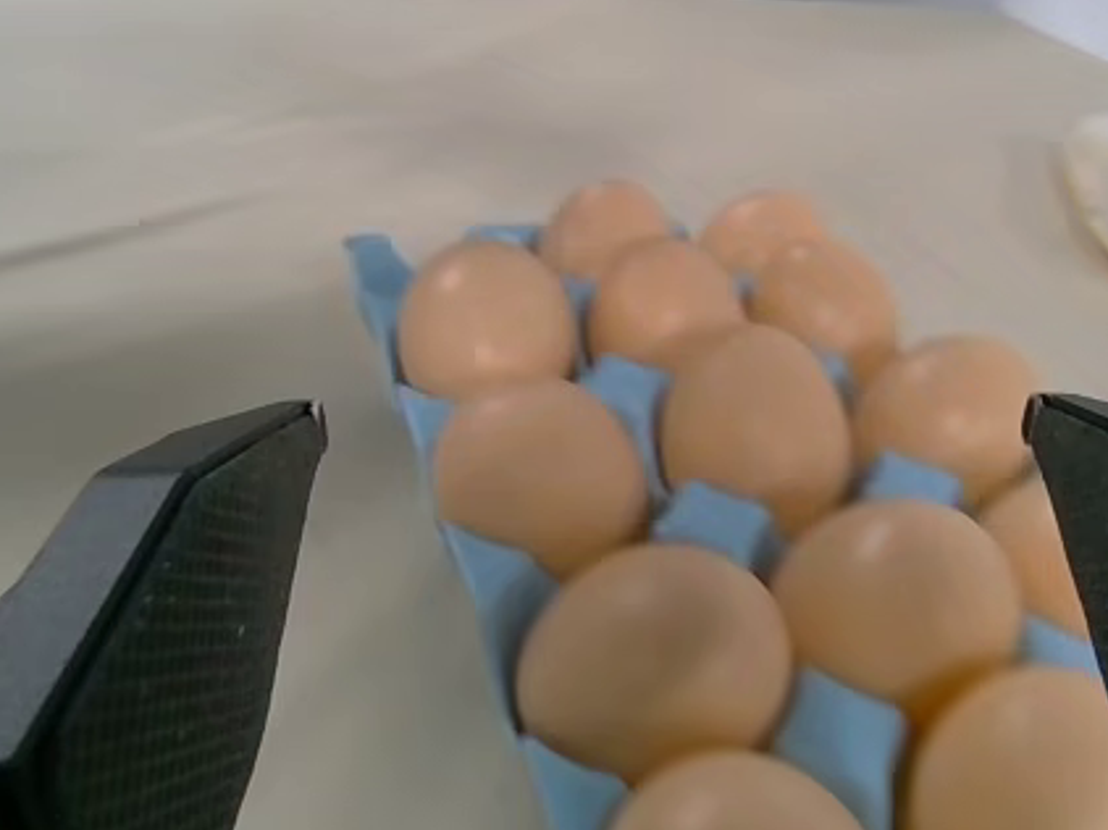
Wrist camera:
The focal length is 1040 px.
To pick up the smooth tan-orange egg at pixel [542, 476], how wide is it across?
4 cm
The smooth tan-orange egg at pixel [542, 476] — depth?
20 cm
